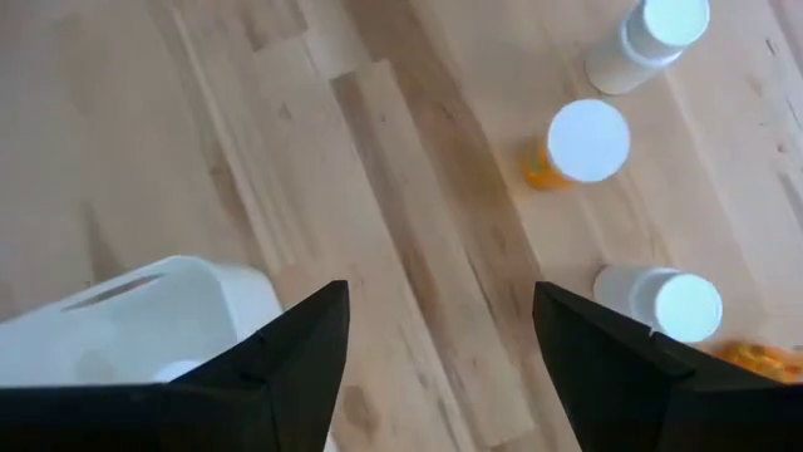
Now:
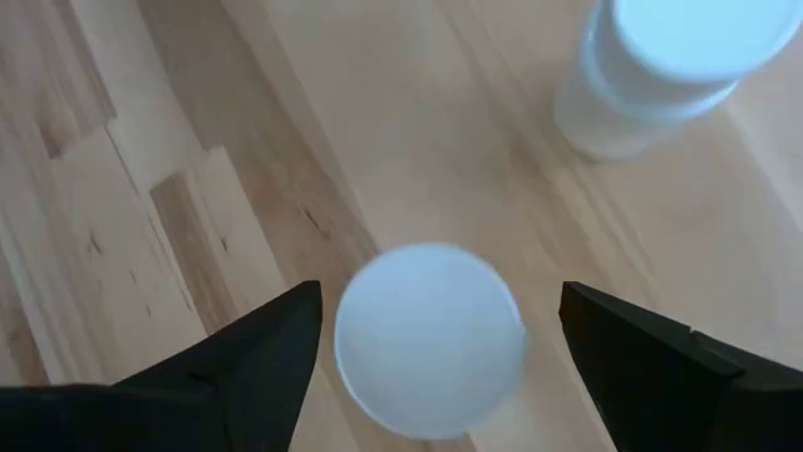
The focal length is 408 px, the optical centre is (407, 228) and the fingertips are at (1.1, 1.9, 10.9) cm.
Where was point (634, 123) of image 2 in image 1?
[638, 66]
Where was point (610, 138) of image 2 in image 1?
[620, 78]
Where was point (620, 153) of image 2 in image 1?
[621, 89]
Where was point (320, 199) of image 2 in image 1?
[448, 95]
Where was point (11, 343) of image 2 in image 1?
[212, 175]
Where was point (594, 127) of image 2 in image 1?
[613, 71]
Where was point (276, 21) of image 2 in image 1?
out of view
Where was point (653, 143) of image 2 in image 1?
[641, 83]
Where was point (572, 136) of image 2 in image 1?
[595, 79]
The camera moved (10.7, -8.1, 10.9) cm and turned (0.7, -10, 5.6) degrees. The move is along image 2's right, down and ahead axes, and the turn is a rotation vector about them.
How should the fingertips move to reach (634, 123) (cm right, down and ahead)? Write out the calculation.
In image 1: (638, 66)
Lens distortion: small
Without the rotation = (638, 66) rotated by (-0.7, 10, -5.6) degrees = (722, 24)
Disparity in y = 24 - 123 = -99 px
Pixels from centre = 24 - 228 = -204 px
Depth = (focal length * move down - pixels from centre * move ahead) / disparity = (408 * (-8.1) - (-204) * 10.9) / (-99) = (-3304.8 - (-2223.6)) / (-99) = -1081.2 / (-99) = 10.9 cm
Right of the camera = (x - centre x) * depth / focal length = (634 - 407) * 10.9 / 408 = 6.1 cm
Down from the camera = (y - centre y) * depth / focal length = (123 - 228) * 10.9 / 408 = -2.8 cm
Offset = (right, down, depth) - fingertips = (6.1, -2.8, 10.9) - (1.1, 1.9, 10.9) = (5.0, -4.7, 0.0) cm
If I closed now, would that point be between the fingertips? no
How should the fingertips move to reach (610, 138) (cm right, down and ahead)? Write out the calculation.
In image 1: (620, 78)
Lens distortion: small
Without the rotation = (620, 78) rotated by (-0.7, 10, -5.6) degrees = (701, 41)
Disparity in y = 41 - 138 = -97 px
Pixels from centre = 41 - 228 = -187 px
Depth = (focal length * move down - pixels from centre * move ahead) / disparity = (408 * (-8.1) - (-187) * 10.9) / (-97) = (-3304.8 - (-2038.3)) / (-97) = -1266.5 / (-97) = 13.1 cm
Right of the camera = (x - centre x) * depth / focal length = (610 - 407) * 13.1 / 408 = 6.5 cm
Down from the camera = (y - centre y) * depth / focal length = (138 - 228) * 13.1 / 408 = -2.9 cm
Offset = (right, down, depth) - fingertips = (6.5, -2.9, 13.1) - (1.1, 1.9, 10.9) = (5.4, -4.8, 2.2) cm
If I closed now, would that point be between the fingertips? no
